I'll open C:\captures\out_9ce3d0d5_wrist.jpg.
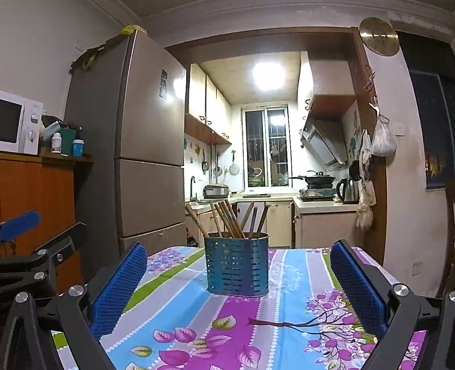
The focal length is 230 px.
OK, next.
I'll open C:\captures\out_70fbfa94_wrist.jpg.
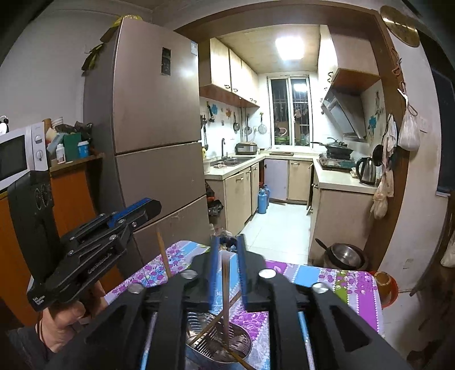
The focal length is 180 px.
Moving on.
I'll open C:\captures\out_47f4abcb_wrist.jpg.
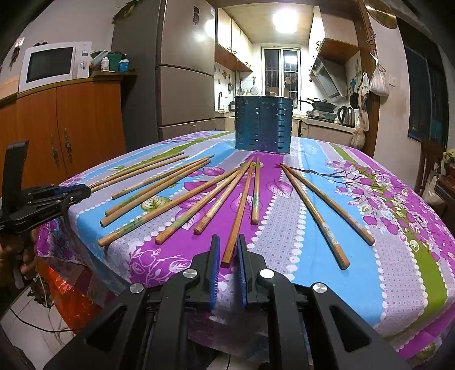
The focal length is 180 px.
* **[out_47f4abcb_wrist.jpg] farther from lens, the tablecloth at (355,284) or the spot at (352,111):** The spot at (352,111).
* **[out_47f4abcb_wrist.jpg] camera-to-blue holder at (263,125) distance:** 38.9 centimetres.
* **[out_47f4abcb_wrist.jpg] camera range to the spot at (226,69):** 255.6 centimetres.
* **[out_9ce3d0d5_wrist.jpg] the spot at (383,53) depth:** 116.8 centimetres.
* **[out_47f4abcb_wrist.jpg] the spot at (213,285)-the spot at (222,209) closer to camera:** The spot at (213,285).
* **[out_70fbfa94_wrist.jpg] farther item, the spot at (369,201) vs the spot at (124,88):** The spot at (369,201).
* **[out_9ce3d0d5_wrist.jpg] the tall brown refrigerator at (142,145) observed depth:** 103.7 centimetres.
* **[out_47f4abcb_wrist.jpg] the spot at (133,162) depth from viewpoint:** 37.0 centimetres.
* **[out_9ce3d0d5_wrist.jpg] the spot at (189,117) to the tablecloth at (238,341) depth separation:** 187.7 centimetres.
